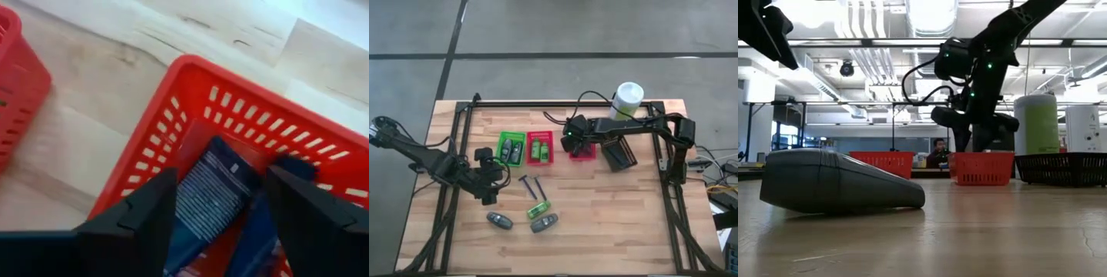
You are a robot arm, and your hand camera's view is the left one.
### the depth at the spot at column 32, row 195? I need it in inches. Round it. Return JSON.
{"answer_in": 7}

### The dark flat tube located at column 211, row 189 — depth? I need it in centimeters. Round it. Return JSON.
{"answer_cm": 15}

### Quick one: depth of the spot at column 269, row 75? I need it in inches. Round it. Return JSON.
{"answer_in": 7}

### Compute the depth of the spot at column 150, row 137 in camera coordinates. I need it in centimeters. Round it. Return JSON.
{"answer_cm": 12}

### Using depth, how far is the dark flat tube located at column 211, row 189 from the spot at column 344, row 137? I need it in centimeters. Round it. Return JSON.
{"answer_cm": 8}

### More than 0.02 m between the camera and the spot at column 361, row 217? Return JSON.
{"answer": true}

